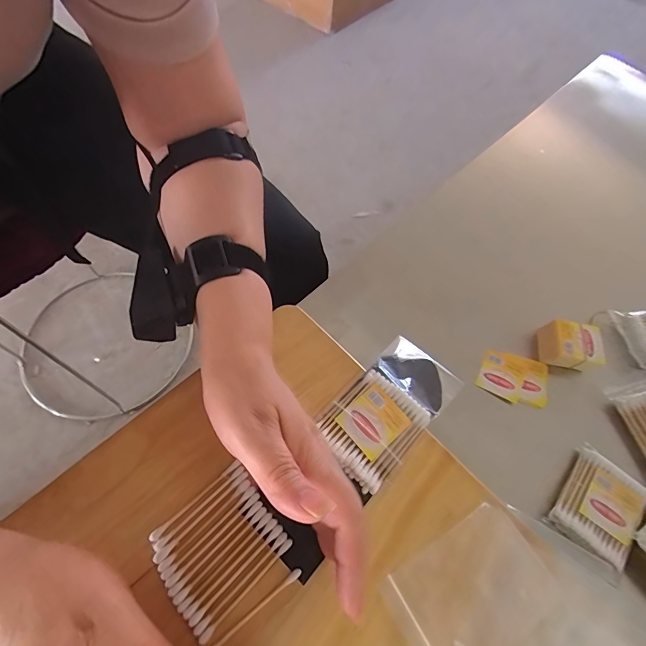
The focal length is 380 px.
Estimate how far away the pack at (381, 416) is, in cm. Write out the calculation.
Edge pixels: (433, 358), (343, 470)
Real span ≈ 11.1 cm
Apparent span = √((433 - 343)² + (470 - 358)²) = 144 px
Depth = focal length · real span / apparent span = 380 · 11.1 / 144 = 29.3 cm
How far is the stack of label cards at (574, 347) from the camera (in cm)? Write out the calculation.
Edge pixels: (536, 344), (603, 344)
Real span ≈ 6.6 cm
Apparent span = 603 - 536 = 67 px
Depth = focal length · real span / apparent span = 380 · 6.6 / 67 = 37.4 cm
